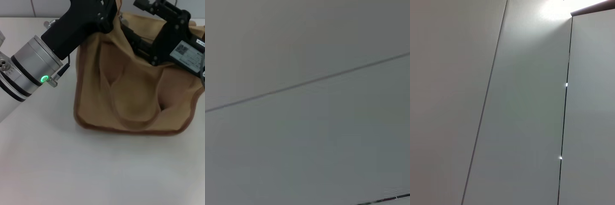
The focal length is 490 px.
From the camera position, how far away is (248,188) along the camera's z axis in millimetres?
816

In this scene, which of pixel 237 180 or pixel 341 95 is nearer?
pixel 341 95

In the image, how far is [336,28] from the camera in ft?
1.67

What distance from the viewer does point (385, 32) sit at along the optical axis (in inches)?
20.18

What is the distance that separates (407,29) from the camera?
509 mm

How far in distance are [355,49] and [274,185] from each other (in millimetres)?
356

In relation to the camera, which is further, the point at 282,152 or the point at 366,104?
the point at 282,152

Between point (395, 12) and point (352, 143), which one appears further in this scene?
point (352, 143)

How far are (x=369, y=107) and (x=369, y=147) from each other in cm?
11.0

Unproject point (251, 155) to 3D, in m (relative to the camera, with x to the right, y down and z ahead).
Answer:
(-0.080, 0.077, 0.723)

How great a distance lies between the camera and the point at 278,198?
856 mm

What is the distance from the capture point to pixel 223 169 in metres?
0.76

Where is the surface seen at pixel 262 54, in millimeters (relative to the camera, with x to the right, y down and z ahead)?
(-47, -51, 538)

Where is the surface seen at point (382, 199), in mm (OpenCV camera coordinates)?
(135, 178, 883)

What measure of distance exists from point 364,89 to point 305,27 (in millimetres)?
127

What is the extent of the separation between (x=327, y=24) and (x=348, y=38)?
31mm

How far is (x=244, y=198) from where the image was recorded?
850mm

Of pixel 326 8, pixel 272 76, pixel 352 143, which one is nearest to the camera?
pixel 326 8

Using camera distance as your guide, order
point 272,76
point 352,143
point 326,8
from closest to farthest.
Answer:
point 326,8 → point 272,76 → point 352,143

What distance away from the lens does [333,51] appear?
0.54 m

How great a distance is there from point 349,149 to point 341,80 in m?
0.17

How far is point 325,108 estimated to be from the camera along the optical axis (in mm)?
627

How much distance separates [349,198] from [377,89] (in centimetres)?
33.9
